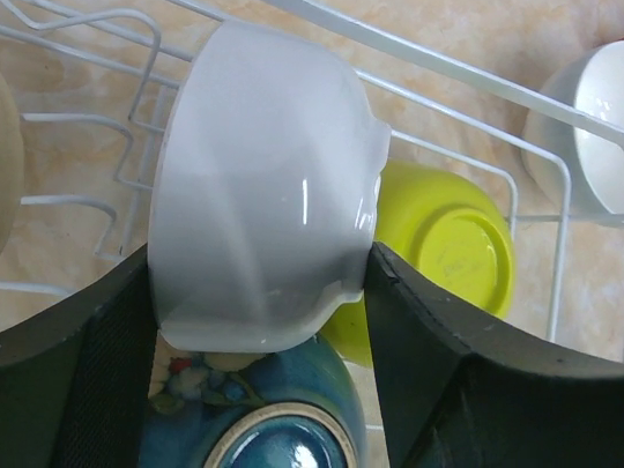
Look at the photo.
Q: would the white bowl located at x=275, y=149 be more than 3.4 inches across
(yes/no)
A: No.
Q: Along whichever side is longest, how long is the white bowl located at x=275, y=149 in inches?
A: It's about 4 inches long.
Q: What's the 3D distance the dish rack located at x=135, y=127 to the white bowl located at x=275, y=149 in inches?
A: My estimate is 6 inches.
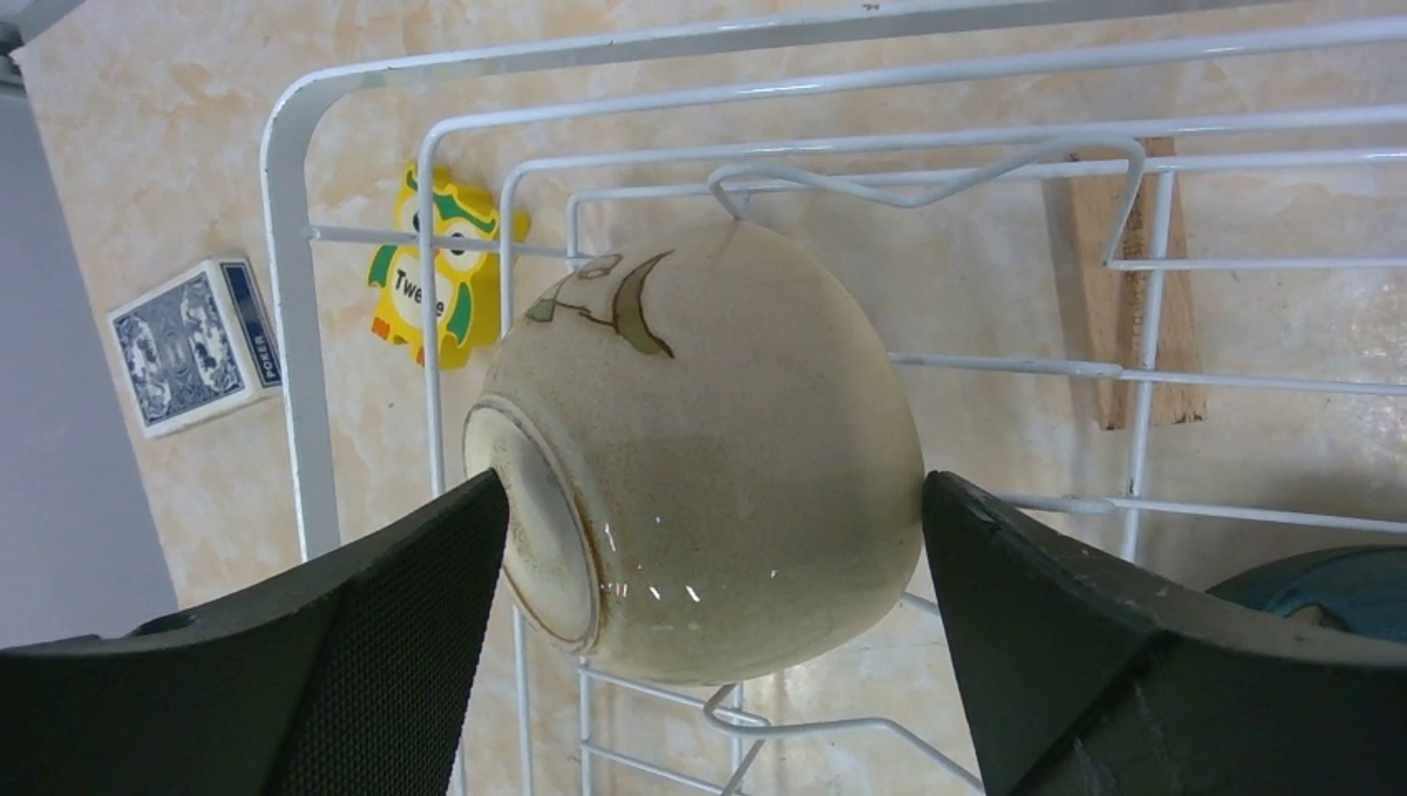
Q: would the beige bowl located at x=691, y=431 be more than 1.3 inches across
(yes/no)
A: Yes.
Q: What's the 3D distance the beige bowl located at x=691, y=431 to the dish rack located at x=749, y=178 in inches?
A: My estimate is 5 inches.
